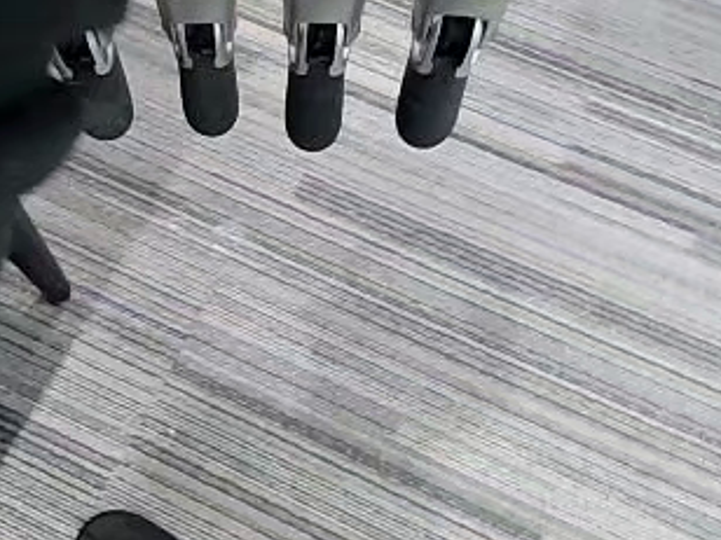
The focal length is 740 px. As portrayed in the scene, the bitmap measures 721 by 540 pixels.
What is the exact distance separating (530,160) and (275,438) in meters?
0.357

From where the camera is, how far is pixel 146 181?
0.661 metres

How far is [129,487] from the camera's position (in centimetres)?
55.3

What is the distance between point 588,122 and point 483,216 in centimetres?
15.1

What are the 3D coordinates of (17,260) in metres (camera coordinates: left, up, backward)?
(0.259, 0.007, -0.528)

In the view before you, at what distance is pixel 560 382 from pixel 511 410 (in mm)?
50

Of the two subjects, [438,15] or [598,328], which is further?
[598,328]

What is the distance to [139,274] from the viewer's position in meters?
0.623

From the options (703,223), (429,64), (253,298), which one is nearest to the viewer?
(429,64)

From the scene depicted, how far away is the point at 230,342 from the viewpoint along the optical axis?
611 millimetres

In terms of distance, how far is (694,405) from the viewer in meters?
0.649

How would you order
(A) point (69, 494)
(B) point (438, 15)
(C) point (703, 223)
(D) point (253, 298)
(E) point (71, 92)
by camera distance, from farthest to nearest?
(C) point (703, 223) → (D) point (253, 298) → (A) point (69, 494) → (B) point (438, 15) → (E) point (71, 92)

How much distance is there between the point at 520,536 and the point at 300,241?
30.1 centimetres

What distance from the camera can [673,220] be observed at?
0.719 m

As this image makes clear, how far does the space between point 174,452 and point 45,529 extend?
0.370 feet

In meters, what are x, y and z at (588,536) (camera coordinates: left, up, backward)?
(-0.175, -0.208, -0.594)

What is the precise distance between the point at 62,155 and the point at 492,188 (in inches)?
25.94

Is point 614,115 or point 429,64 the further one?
point 614,115

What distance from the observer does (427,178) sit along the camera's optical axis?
702 mm

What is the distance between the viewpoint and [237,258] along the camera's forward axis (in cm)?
64.2

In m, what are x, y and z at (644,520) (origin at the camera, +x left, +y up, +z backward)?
(-0.220, -0.197, -0.605)

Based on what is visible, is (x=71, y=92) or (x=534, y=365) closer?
(x=71, y=92)

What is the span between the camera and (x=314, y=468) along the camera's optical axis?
581 mm
